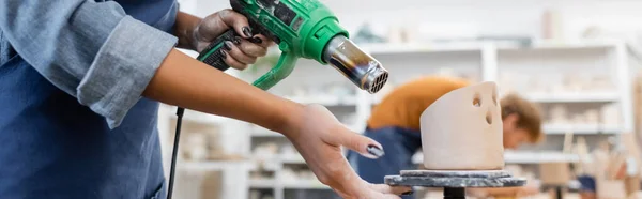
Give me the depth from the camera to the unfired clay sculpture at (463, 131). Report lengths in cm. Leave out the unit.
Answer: 130.7
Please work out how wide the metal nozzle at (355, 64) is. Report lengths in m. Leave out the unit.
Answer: 0.043
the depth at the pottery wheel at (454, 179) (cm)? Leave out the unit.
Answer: 117.2
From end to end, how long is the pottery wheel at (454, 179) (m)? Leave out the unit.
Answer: 0.201
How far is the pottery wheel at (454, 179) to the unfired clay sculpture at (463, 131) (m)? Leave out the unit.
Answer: 0.154
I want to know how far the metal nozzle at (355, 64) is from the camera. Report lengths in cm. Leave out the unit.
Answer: 118.0
